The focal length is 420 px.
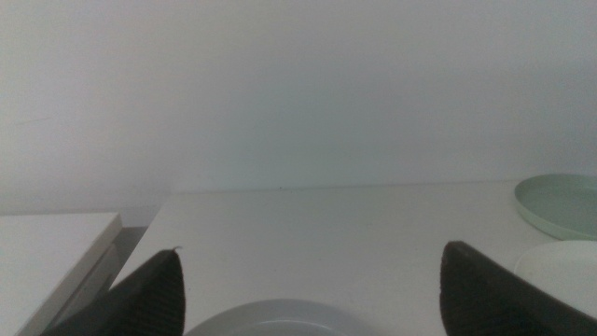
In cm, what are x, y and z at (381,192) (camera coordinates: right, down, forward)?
(11.7, 3.3, 62.4)

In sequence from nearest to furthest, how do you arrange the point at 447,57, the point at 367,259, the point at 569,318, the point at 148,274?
the point at 569,318 → the point at 148,274 → the point at 367,259 → the point at 447,57

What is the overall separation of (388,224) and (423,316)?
16.8 cm

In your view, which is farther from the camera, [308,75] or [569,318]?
[308,75]

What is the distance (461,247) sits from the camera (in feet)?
0.365

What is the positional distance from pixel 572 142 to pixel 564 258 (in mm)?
256

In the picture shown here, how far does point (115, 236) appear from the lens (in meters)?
0.567

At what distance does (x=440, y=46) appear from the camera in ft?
1.887

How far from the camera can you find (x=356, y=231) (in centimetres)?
52.2

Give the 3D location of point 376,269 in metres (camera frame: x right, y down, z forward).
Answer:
(0.078, 0.106, 0.450)

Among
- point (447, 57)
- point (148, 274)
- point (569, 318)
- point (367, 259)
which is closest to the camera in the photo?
point (569, 318)

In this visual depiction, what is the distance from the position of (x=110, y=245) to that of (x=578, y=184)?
2.158 feet

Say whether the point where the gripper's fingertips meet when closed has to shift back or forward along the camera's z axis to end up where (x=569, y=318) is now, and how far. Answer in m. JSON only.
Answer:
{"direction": "back", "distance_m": 0.042}

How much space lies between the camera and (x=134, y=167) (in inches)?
25.09

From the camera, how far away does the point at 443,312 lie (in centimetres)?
11.7

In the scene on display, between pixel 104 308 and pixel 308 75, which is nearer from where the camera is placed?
pixel 104 308

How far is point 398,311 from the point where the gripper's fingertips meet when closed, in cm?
29.9

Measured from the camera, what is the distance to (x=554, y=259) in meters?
0.452

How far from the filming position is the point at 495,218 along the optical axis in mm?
538

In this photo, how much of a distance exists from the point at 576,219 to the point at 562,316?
1.763 feet

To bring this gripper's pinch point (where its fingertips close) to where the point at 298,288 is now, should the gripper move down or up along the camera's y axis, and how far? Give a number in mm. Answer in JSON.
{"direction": "down", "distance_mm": 91}

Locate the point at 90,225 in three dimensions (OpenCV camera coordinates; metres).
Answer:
(-0.280, 0.073, 0.558)

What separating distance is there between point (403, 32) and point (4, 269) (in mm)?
563

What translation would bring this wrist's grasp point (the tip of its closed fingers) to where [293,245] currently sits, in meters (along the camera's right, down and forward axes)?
(-0.015, 0.060, 0.383)

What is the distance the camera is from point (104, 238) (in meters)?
0.542

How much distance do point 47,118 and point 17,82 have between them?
0.059 meters
